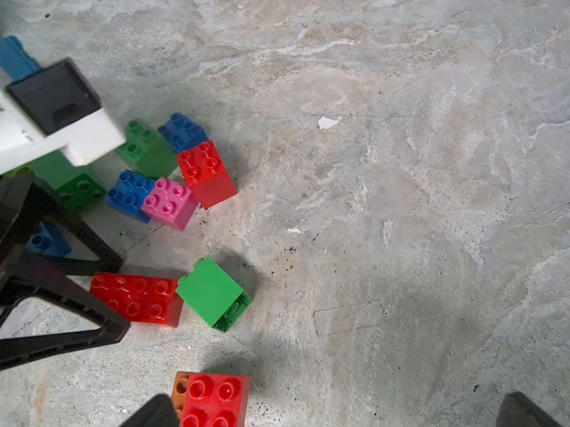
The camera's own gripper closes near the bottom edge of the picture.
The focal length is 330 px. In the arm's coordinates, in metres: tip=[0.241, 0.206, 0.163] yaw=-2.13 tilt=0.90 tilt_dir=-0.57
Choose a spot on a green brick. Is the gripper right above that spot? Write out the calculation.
Green brick: at (212, 294)
Going straight down, the gripper lands at: (327, 398)
Offset right in the picture: about -0.082 m
Offset up in the picture: about 0.062 m
Picture right, in the arm's axes = (cos(yaw), sin(yaw)) = (cos(-2.13), sin(-2.13)) = (-0.531, -0.848)
Picture up, in the arm's axes = (-sin(yaw), cos(yaw)) = (0.848, -0.531)
Move = offset right * picture right + offset up * picture up = -0.082 * (-0.531, -0.848) + 0.062 * (0.848, -0.531) = (0.096, 0.037) m
Target = tip + move = (0.241, 0.206) + (0.096, 0.037) = (0.337, 0.243) m
Length of the move = sqrt(0.096^2 + 0.037^2) = 0.103 m
Lined up (within 0.02 m)? 0.103 >= 0.02, so no
